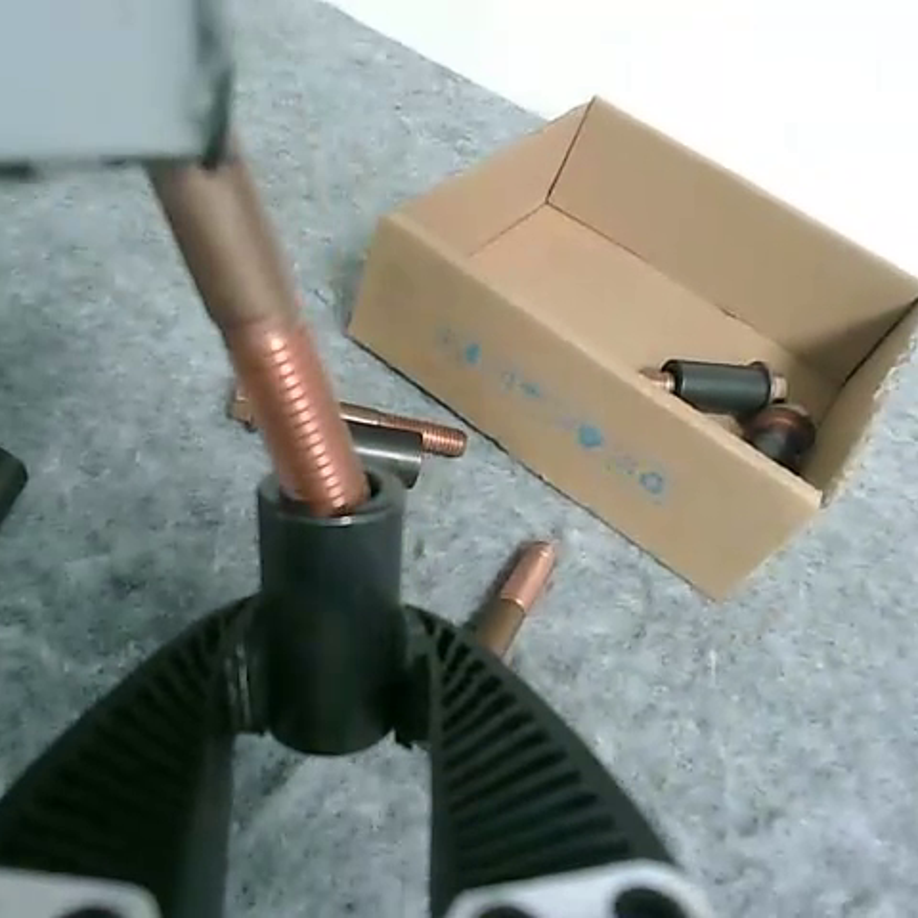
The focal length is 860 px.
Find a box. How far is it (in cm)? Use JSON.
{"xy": [599, 253], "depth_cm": 37.2}
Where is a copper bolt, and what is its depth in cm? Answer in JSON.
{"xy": [498, 622], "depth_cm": 23.0}
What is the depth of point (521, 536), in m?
0.262
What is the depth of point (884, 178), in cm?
38.8
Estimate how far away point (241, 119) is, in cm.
38.4
